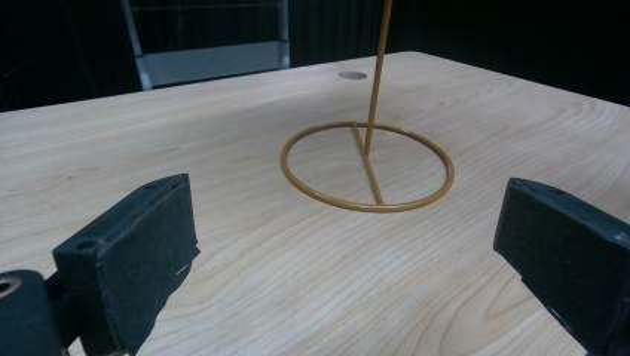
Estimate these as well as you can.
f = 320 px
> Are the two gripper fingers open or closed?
The gripper fingers are open, with a wide gap between them.
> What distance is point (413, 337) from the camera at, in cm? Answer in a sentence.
Point (413, 337) lies at roughly 16.2 cm from the camera.
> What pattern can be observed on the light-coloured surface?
A wood-grain pattern.
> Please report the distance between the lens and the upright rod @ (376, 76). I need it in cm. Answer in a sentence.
The depth of the upright rod @ (376, 76) is 26.7 cm.
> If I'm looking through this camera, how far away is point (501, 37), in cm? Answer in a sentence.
In this image, the depth of point (501, 37) is roughly 143.6 cm.
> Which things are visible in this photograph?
A golden-brown stand with a ring-shaped base, a light-coloured tabletop, two dark gripper fingers and a pale frame in the background are visible.
